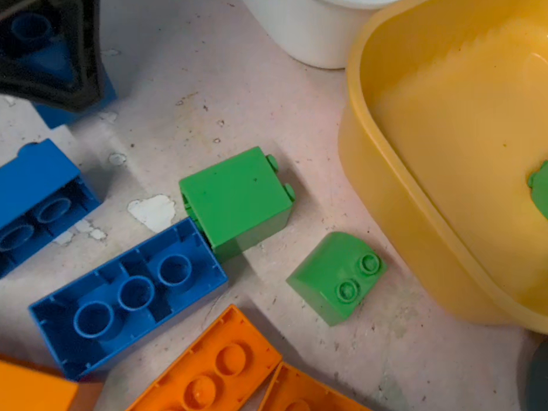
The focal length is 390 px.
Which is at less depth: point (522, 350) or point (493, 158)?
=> point (522, 350)
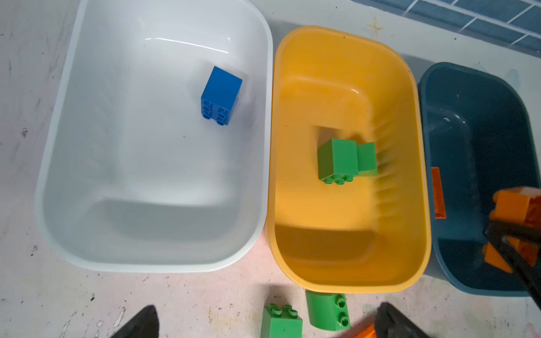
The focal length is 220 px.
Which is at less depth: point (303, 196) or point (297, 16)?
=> point (303, 196)
